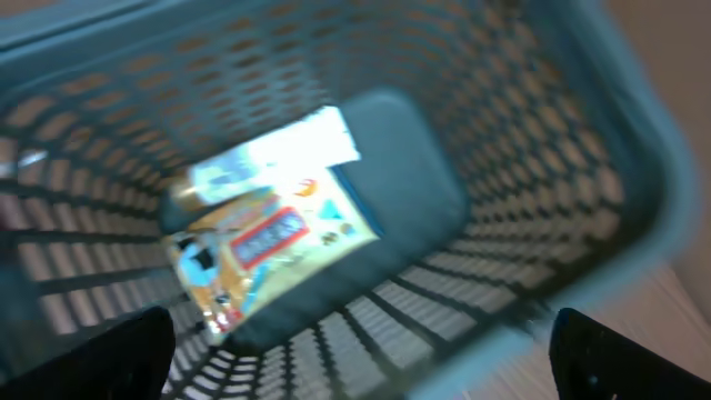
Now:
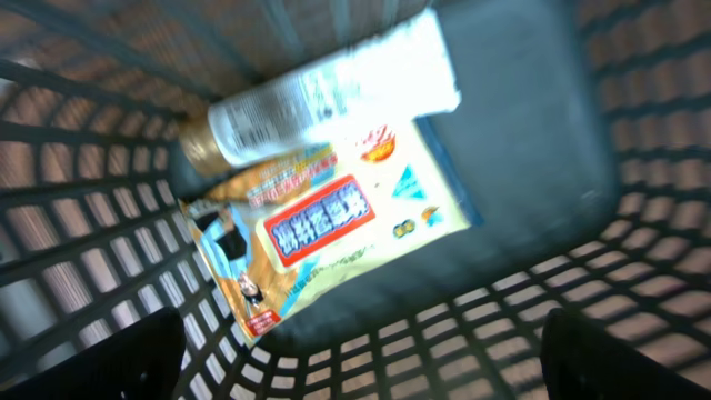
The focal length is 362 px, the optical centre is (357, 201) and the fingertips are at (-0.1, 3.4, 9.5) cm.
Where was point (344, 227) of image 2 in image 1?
[287, 240]
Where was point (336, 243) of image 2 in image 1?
[282, 252]
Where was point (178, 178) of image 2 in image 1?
[163, 219]
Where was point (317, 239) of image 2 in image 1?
[268, 249]
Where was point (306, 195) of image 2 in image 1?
[258, 221]
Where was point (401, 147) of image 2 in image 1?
[322, 186]
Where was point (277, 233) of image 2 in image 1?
[238, 249]
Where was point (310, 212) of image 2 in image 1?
[262, 232]
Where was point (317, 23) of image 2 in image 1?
[260, 109]
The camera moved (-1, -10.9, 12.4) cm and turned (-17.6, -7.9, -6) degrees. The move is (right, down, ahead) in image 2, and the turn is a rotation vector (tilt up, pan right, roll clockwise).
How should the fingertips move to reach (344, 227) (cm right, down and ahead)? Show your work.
Same point in image 1: (287, 240)
Lens distortion: small
Corrected for the turn = (287, 240) rotated by (17.6, 7.9, 6) degrees = (340, 123)
Shift in y = 123 − 227 = -104 px
Pixels from centre = 123 − 201 = -78 px
Depth = (focal length × move down − pixels from centre × move ahead) / shift = (362 × (-10.9) − (-78) × 12.4) / (-104) = (-3945.8 − (-967.2)) / (-104) = -2978.6 / (-104) = 28.6 cm
Right of the camera = (x − centre x) × depth / focal length = (344 − 357) × 28.6 / 362 = -1.0 cm
Down from the camera = (y − centre y) × depth / focal length = (227 − 201) × 28.6 / 362 = 2.1 cm
From the fingertips = (right, down, depth) − fingertips = (-1.0, 2.1, 28.6) − (-0.1, 3.4, 9.5) = (-0.9, -1.3, 19.1) cm
Would the fingertips close on that exact spot? no
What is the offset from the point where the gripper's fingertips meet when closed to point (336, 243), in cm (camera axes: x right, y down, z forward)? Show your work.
Same point in image 1: (282, 252)
Lens distortion: small
Corrected for the turn = (282, 252) rotated by (17.6, 7.9, 6) degrees = (334, 135)
Shift in y = 135 − 243 = -108 px
Pixels from centre = 135 − 201 = -66 px
Depth = (focal length × move down − pixels from centre × move ahead) / shift = (362 × (-10.9) − (-66) × 12.4) / (-108) = (-3945.8 − (-818.4)) / (-108) = -3127.4 / (-108) = 29.0 cm
Right of the camera = (x − centre x) × depth / focal length = (336 − 357) × 29.0 / 362 = -1.7 cm
Down from the camera = (y − centre y) × depth / focal length = (243 − 201) × 29.0 / 362 = 3.4 cm
From the fingertips = (right, down, depth) − fingertips = (-1.7, 3.4, 29.0) − (-0.1, 3.4, 9.5) = (-1.6, 0.0, 19.5) cm
Would the fingertips close on that exact spot? no
